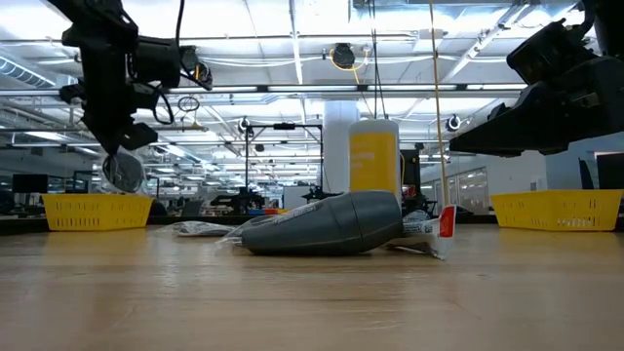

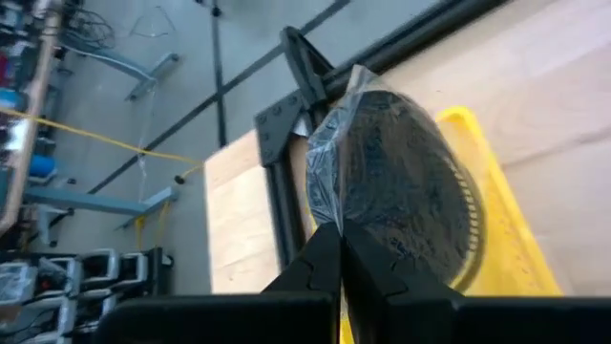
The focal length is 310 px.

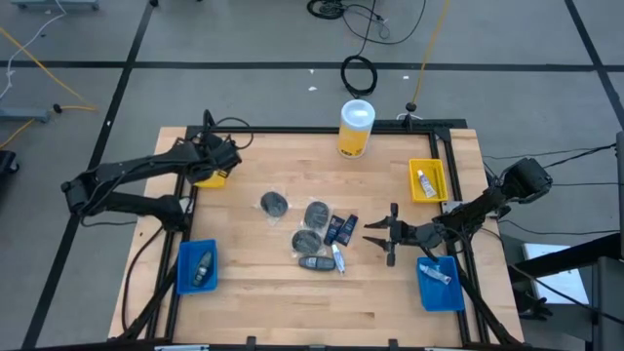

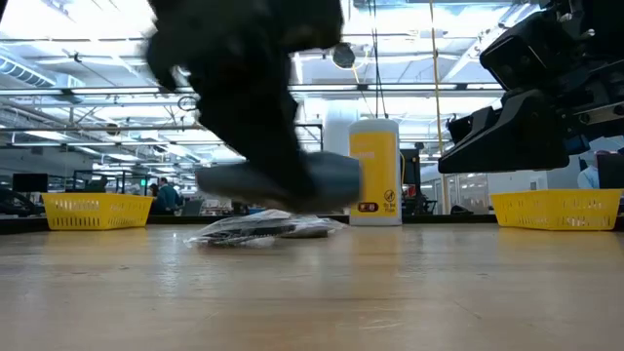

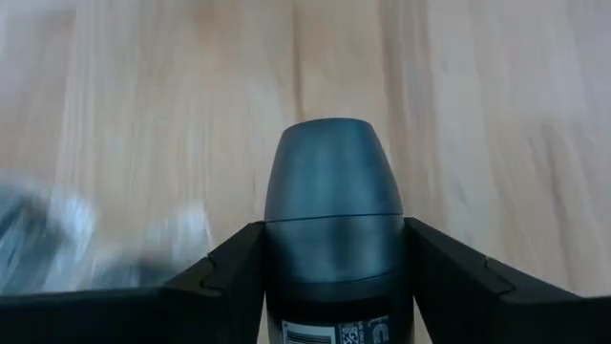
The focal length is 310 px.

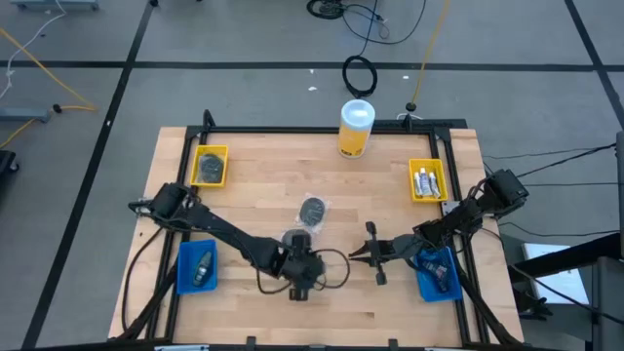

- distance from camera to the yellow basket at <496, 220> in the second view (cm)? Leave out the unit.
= 16
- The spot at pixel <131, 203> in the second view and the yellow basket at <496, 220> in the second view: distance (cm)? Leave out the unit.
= 223
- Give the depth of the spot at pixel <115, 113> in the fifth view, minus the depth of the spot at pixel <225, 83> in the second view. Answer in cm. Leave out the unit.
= -165
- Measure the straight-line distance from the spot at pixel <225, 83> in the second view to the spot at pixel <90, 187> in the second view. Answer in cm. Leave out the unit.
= 180
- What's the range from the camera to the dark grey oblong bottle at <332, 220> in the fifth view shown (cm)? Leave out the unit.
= 8
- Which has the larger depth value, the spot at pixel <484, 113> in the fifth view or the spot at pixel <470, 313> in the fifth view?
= spot at pixel <484, 113> in the fifth view
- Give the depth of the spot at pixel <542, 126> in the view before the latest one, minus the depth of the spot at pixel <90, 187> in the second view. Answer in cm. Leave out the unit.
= -256
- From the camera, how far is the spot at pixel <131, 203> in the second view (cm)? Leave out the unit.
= 201
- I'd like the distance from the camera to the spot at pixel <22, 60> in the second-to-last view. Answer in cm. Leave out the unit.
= 18
